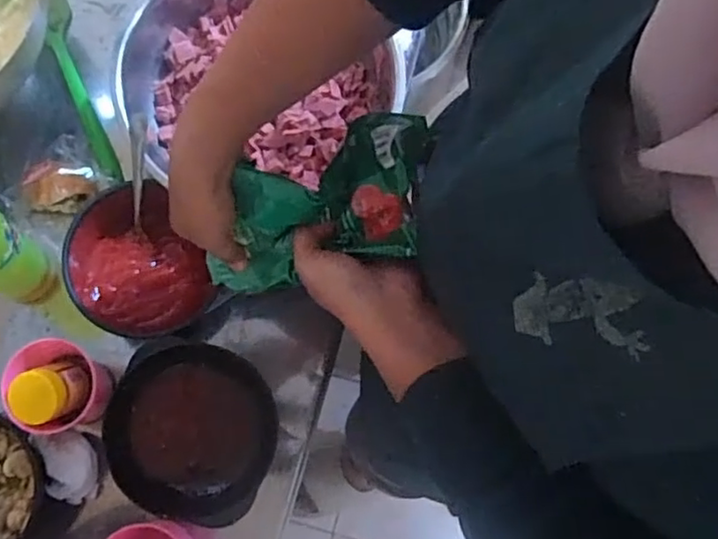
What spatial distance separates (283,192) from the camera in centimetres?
44.1

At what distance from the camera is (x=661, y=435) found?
0.212 m

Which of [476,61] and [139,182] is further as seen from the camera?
[139,182]

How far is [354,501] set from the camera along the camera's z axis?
1240 mm

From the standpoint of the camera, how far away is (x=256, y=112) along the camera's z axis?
41.2cm

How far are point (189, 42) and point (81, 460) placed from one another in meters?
0.420

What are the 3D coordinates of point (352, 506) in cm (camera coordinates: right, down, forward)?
(-1.7, 47.7, 125.5)

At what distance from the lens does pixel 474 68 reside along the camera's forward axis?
309mm

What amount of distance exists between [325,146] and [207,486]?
33.7 cm

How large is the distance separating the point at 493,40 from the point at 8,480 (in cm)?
51.1

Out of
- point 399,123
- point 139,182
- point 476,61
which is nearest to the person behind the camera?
point 476,61

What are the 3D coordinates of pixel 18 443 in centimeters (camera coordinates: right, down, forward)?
(-29.9, 15.3, 51.6)

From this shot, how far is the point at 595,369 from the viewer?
0.235 metres

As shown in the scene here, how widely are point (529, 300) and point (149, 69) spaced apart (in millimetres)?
512

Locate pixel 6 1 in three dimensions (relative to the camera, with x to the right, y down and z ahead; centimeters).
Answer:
(-32.5, -24.6, 55.9)

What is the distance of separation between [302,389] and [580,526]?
33.9cm

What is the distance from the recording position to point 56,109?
25.14 inches

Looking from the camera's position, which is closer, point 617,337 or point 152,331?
point 617,337

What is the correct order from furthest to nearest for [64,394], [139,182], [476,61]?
[139,182], [64,394], [476,61]

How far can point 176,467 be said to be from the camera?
56.3cm

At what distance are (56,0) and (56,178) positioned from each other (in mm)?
233

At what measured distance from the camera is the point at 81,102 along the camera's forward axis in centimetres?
64.3
